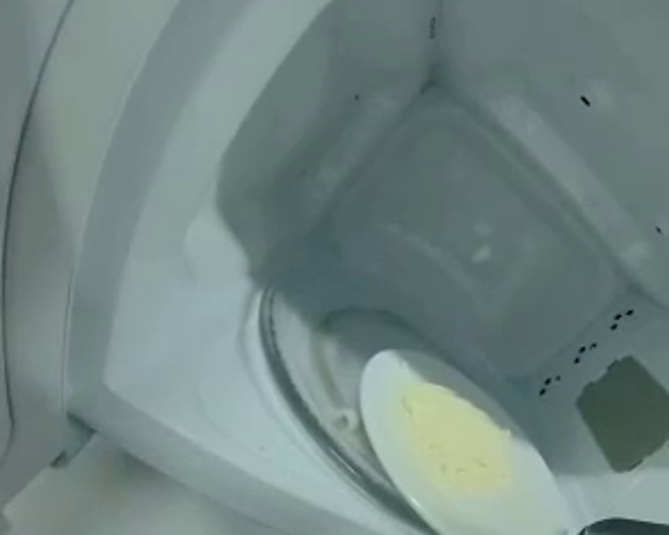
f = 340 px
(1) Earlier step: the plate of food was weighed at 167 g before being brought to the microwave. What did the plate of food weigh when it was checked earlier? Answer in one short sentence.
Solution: The plate of food weighed 167 g.
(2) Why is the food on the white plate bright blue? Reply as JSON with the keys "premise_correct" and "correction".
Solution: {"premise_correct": false, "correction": "The food on the white plate is pale yellow, not blue."}
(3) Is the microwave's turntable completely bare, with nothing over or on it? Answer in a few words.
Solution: No, a plate is there.
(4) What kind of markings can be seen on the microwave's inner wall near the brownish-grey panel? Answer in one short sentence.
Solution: There are small clusters of dark holes or dots in the pale wall.
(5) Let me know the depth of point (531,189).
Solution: 28.7 cm
